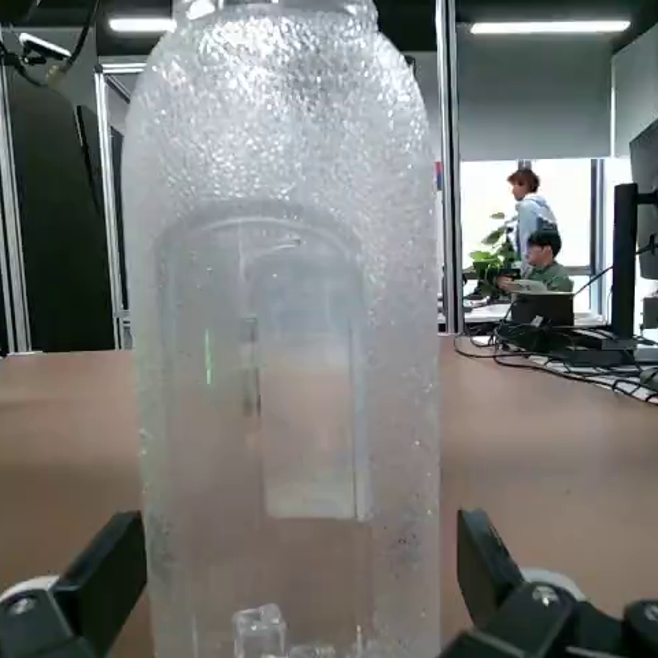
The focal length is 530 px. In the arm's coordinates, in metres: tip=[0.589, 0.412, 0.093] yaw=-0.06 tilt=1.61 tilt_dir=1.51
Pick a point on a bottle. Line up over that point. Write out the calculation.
Bottle: pixel (280, 158)
Where the gripper would land: below the picture
Error right in the picture: about -0.002 m
Error up in the picture: about -0.022 m (as if seen from straight overhead; perspective puts the point's pixel above the landing spot)
Picture right, in the arm's axes = (cos(yaw), sin(yaw)) = (cos(-0.06), sin(-0.06)) = (0.998, -0.060)
Picture up, in the arm's axes = (-sin(yaw), cos(yaw)) = (0.060, 0.998)
Move = error right * picture right + error up * picture up = -0.002 * (0.998, -0.060) + (-0.022) * (0.060, 0.998) = (-0.003, -0.022) m
Target = tip + move = (0.589, 0.412) + (-0.003, -0.022) = (0.586, 0.390) m
Length of the move = sqrt((-0.003)^2 + (-0.022)^2) = 0.022 m
Lined up before moving (within 0.02 m)? 0.022 >= 0.02, so no
